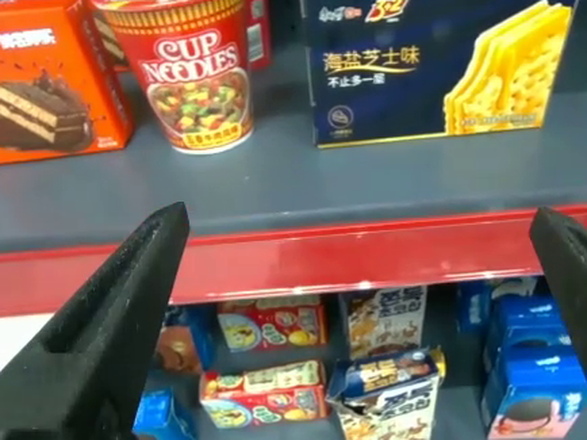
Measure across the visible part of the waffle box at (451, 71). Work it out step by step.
True span ≈ 16.2 cm
Opposite edges: (309, 71), (555, 71)
Apparent span = 555 - 309 = 246 px
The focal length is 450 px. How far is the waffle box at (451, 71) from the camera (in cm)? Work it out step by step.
Distance from the camera = focal length * true span / apparent span = 450 * 16.2 / 246 = 29.6 cm
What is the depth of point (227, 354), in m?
0.682
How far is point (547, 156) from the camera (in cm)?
29.7
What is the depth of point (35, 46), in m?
0.281
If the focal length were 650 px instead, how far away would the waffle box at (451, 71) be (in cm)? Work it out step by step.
Distance from the camera = focal length * true span / apparent span = 650 * 16.2 / 246 = 42.8 cm
